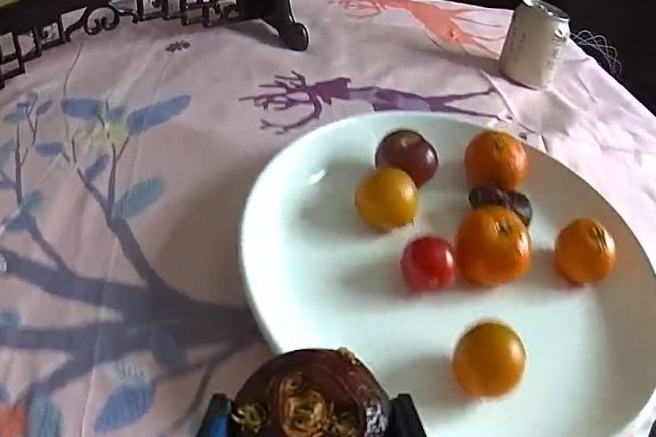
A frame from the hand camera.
Query: If a box is put right beside the red fruit at x=429, y=267 on its right-hand side in the picture, is it horizontally closer to the drink can at x=535, y=42 than the red fruit at x=429, y=267 is?
Result: yes
Query: Of the drink can at x=535, y=42 or the red fruit at x=429, y=267, which one would someone be wrong to call the one on the left in this photo?
Result: the drink can
